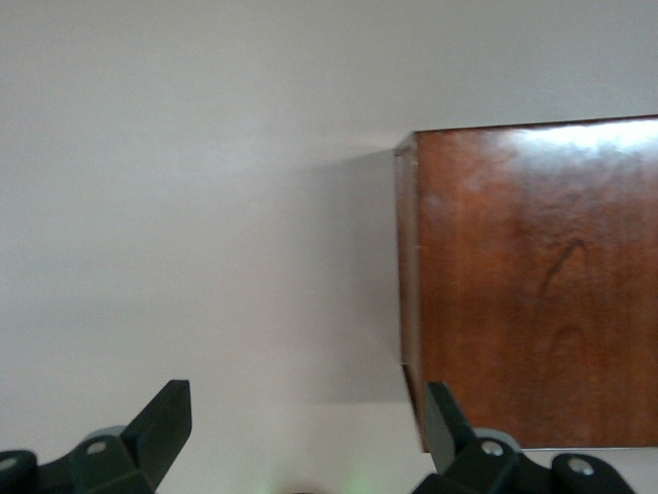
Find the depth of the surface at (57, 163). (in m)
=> 0.623 m
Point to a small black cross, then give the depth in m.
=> no small black cross visible
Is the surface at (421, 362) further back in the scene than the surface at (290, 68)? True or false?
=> false
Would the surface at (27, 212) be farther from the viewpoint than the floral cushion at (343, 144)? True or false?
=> not in frame
